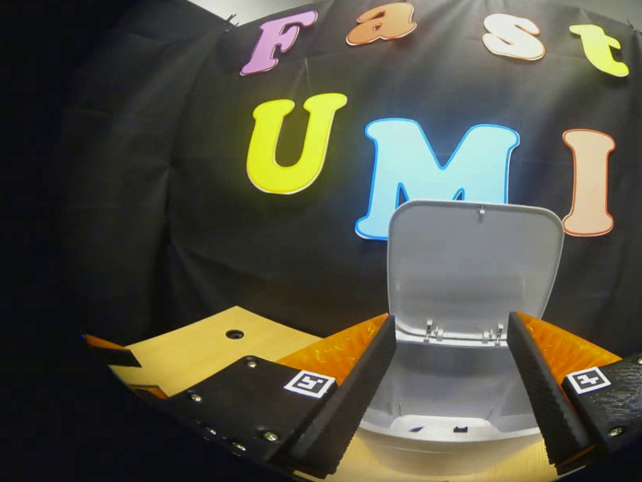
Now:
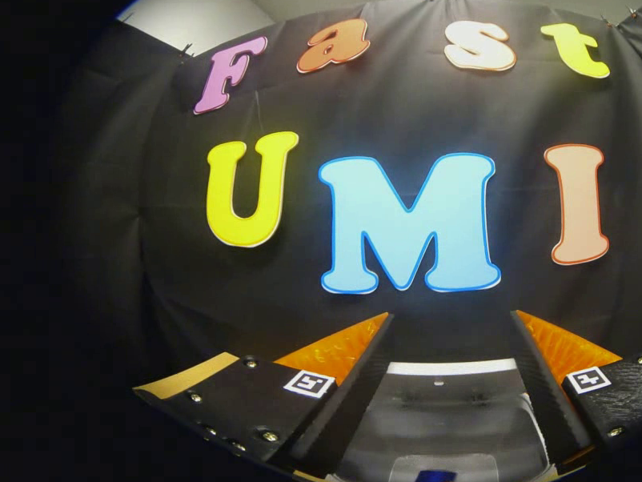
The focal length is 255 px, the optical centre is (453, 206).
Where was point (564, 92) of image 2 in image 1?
[586, 84]
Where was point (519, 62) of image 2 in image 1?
[547, 55]
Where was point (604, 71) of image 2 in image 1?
[624, 71]
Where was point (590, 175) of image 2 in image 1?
[602, 159]
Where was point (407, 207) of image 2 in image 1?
[441, 165]
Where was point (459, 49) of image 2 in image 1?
[495, 38]
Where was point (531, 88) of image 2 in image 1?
[557, 78]
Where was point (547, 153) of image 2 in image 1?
[565, 134]
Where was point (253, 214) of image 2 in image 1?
[295, 164]
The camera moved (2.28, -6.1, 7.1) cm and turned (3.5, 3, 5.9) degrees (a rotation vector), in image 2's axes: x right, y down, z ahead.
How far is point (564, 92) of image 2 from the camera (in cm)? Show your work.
Match in image 1: (586, 84)
Lens distortion: too large to triangulate
Depth by eye ≈ 53.3 cm
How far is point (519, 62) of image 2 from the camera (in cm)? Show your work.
Match in image 1: (547, 55)
Lens distortion: too large to triangulate
Depth by eye ≈ 53.7 cm
